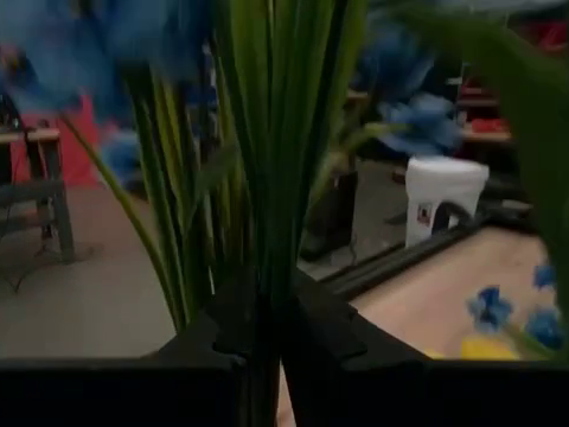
> what depth is the blue blossom at <491, 308> at
0.333m.
> Would you mind estimating how wide the blue blossom at <491, 308> is?
0.030m.
